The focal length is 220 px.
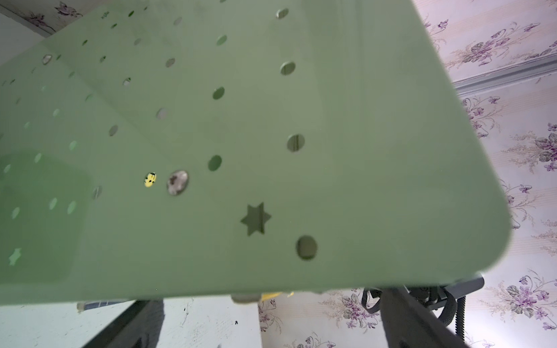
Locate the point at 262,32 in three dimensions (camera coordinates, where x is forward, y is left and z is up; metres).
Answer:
(0.096, 0.007, 0.057)

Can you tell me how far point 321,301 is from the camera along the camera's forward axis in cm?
71.5

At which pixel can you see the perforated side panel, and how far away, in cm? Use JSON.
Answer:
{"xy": [357, 128], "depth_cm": 6.6}

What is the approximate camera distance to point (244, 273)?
6.3 cm

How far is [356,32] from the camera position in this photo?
78 millimetres

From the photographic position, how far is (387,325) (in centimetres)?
9.2

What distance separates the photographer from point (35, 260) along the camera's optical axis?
97mm

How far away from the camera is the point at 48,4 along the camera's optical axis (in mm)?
280

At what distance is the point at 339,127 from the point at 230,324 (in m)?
0.599

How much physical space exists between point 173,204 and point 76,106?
0.355 feet

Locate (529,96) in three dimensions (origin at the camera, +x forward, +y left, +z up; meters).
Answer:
(0.614, -0.672, 0.193)

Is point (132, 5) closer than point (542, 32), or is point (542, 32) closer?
point (132, 5)

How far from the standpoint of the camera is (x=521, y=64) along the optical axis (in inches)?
23.53

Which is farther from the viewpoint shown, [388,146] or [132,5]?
[132,5]

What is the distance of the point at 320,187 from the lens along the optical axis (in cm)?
6.4

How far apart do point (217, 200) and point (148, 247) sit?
30 millimetres

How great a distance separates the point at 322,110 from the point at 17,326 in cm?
34.4

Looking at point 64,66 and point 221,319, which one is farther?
point 221,319
